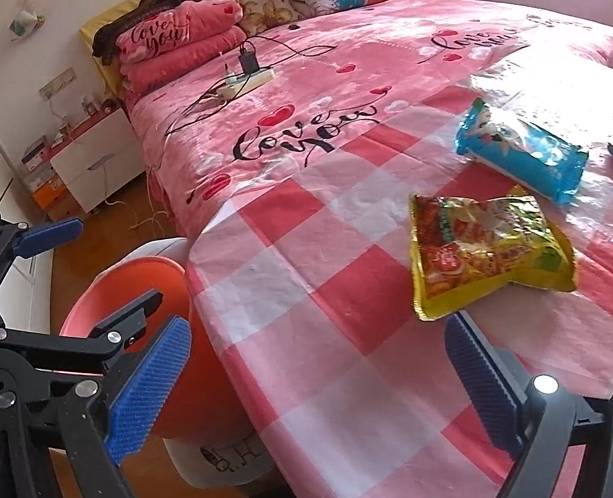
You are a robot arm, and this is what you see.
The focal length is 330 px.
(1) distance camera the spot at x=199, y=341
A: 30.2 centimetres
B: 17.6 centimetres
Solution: A
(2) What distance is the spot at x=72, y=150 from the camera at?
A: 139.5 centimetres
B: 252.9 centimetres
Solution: A
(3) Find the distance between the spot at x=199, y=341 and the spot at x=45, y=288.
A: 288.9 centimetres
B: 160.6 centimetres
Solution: B
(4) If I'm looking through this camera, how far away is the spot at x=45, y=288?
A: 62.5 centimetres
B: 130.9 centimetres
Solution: B
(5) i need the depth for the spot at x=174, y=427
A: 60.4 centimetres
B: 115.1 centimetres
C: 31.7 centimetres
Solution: C
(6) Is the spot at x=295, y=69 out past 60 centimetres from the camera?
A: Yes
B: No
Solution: A
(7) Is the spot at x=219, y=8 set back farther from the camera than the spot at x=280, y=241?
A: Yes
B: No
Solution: A
